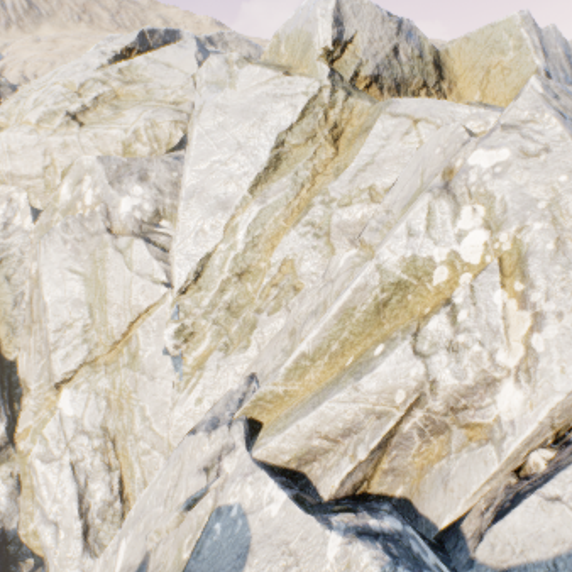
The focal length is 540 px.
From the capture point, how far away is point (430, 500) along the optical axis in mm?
7449

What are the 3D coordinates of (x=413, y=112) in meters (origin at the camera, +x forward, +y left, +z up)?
(14.08, -3.41, 4.61)

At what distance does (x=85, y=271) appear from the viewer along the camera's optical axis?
60.0 feet

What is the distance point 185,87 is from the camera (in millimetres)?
22330

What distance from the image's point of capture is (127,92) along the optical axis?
2373 cm

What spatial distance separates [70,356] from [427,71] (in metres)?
15.1

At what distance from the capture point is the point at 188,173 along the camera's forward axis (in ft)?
54.3

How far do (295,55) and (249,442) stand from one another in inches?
516

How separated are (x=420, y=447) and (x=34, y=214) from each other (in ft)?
65.6

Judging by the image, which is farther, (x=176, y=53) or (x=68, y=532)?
(x=176, y=53)

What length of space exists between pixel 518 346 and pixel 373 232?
505cm

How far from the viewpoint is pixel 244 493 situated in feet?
27.5

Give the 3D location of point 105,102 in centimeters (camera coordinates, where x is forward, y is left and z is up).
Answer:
(2354, 764, 788)

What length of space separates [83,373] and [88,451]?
2.42 metres

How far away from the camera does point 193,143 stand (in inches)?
668

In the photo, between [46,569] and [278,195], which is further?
[46,569]

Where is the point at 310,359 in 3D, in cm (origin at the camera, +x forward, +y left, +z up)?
(954, -45, -128)

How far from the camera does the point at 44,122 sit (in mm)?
22452

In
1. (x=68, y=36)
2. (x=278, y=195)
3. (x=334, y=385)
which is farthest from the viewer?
(x=68, y=36)

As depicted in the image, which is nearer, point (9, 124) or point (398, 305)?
point (398, 305)

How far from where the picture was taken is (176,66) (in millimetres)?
23911

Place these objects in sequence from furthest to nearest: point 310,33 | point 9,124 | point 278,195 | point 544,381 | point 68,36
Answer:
point 68,36, point 9,124, point 310,33, point 278,195, point 544,381

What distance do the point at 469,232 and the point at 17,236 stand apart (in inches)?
784
